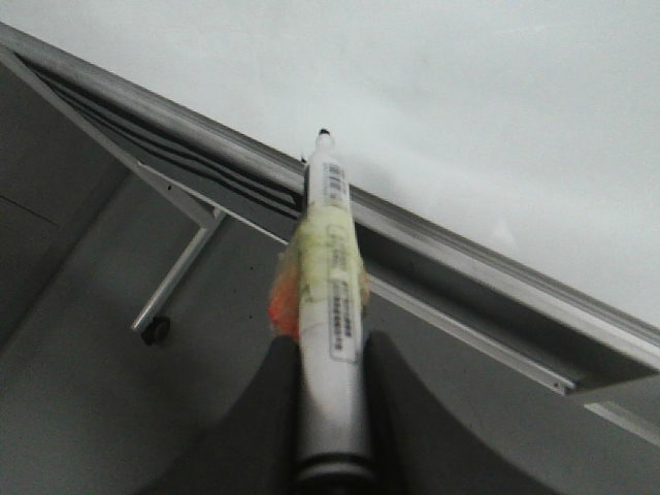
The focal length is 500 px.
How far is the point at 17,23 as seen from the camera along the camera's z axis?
14.29 inches

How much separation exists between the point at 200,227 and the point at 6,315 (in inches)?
18.83

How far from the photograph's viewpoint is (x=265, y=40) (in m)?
0.245

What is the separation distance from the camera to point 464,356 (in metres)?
1.002

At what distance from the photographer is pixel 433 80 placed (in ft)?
0.681

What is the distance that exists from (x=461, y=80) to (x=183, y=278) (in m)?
1.087

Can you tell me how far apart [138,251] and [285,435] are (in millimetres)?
1256

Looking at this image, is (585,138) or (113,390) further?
(113,390)

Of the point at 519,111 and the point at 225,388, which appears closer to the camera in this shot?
the point at 519,111

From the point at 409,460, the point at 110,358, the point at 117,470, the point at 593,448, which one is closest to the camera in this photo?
the point at 409,460

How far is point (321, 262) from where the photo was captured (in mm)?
124

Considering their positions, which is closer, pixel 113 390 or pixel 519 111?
pixel 519 111

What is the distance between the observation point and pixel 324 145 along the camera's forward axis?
174mm

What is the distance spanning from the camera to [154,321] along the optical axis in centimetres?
112.3

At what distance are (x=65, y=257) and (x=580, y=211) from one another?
1.285 metres

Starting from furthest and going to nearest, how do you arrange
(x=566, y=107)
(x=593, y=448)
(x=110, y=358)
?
(x=110, y=358), (x=593, y=448), (x=566, y=107)

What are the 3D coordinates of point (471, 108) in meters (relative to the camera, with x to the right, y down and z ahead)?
(0.055, -0.052, 0.204)

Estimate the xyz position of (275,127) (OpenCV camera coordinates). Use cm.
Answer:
(-3.2, -5.9, 27.4)

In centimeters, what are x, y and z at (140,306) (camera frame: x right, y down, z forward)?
(-45.4, 16.4, 119.1)

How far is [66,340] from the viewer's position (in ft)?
3.932

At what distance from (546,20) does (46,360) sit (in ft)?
4.303

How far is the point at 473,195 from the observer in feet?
0.742

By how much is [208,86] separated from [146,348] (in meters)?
0.995
